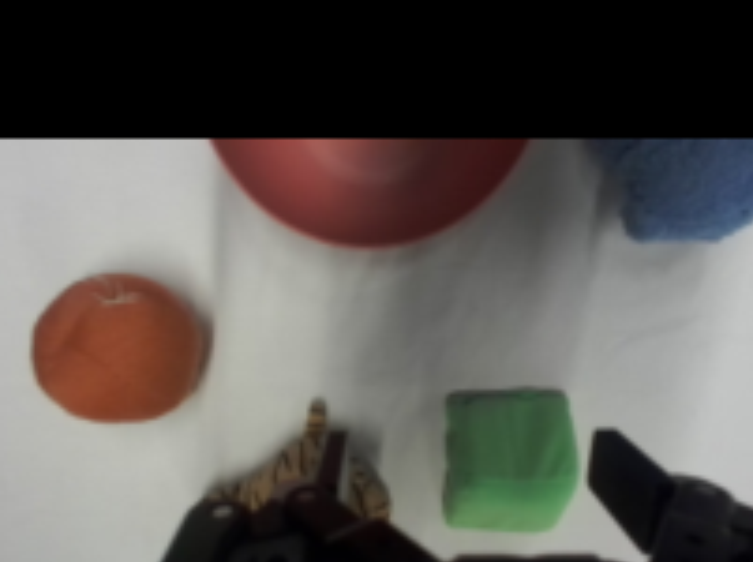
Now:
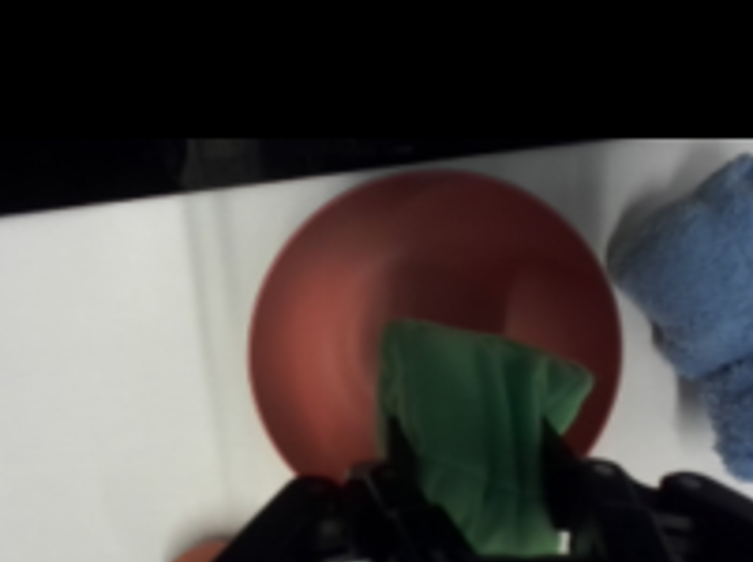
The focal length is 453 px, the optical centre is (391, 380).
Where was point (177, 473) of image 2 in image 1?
[104, 207]
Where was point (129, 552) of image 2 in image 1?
[40, 289]
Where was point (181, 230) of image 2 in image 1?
out of view
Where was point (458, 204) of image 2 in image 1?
out of view
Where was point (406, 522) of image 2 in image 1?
on the gripper
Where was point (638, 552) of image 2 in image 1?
on the gripper
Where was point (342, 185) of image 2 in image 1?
out of view
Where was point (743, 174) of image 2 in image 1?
out of view
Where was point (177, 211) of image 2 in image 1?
out of view
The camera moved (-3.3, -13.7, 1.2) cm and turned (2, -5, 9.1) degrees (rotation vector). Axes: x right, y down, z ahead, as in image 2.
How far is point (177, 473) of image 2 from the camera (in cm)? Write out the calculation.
Same point in image 1: (104, 207)
Lens distortion: small
Without the rotation = (104, 207) rotated by (-2, 5, -9.1) degrees = (139, 274)
Disparity in y = 274 − 473 = -199 px
Pixels from centre = 274 − 380 = -106 px
Depth = (focal length × move down − pixels from centre × move ahead) / disparity = (453 × (-13.7) − (-106) × 1.2) / (-199) = (-6206.1 − (-127.2)) / (-199) = -6078.9 / (-199) = 30.5 cm
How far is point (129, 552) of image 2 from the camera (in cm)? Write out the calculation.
Same point in image 1: (40, 289)
Lens distortion: small
Without the rotation = (40, 289) rotated by (-2, 5, -9.1) degrees = (93, 360)
Disparity in y = 360 − 552 = -192 px
Pixels from centre = 360 − 380 = -20 px
Depth = (focal length × move down − pixels from centre × move ahead) / disparity = (453 × (-13.7) − (-20) × 1.2) / (-192) = (-6206.1 − (-24)) / (-192) = -6182.1 / (-192) = 32.2 cm
